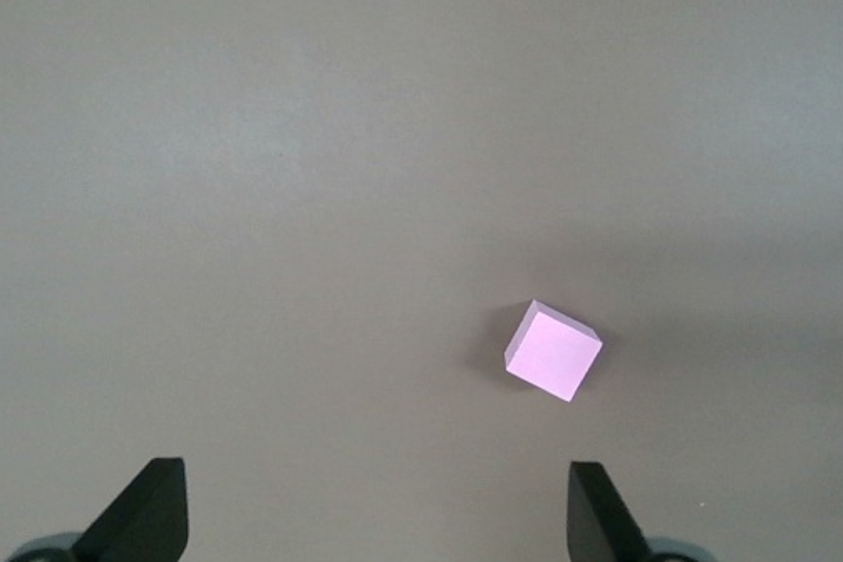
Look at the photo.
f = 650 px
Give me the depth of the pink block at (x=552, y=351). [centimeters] 56.5 cm.
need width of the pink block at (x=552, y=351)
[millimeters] 68 mm.
